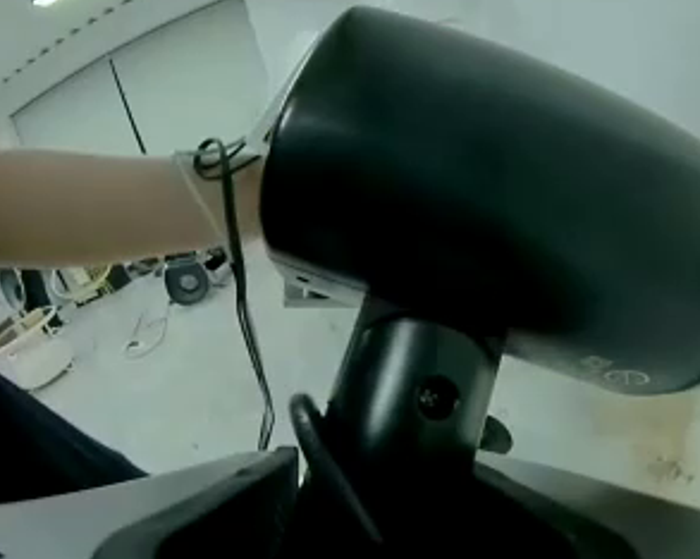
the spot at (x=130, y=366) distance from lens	7.0ft
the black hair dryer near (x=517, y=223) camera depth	0.2ft
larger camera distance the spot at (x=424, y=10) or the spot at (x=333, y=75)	the spot at (x=424, y=10)
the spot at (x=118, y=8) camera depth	9.5ft
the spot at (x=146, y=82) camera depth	11.3ft
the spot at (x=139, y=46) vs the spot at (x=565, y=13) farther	the spot at (x=139, y=46)
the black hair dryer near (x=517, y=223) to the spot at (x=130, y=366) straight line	8.5ft
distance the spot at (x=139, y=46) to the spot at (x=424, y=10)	12.6ft
